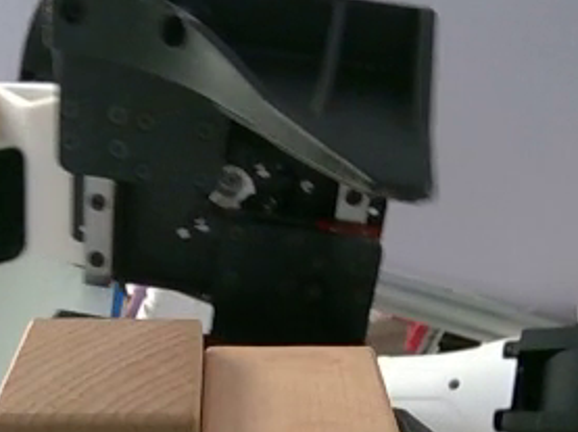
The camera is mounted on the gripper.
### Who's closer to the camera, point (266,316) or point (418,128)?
That's point (418,128).

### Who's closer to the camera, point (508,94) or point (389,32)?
That's point (389,32).

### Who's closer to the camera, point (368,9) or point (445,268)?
That's point (368,9).

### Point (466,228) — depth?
That's 82.3 centimetres.

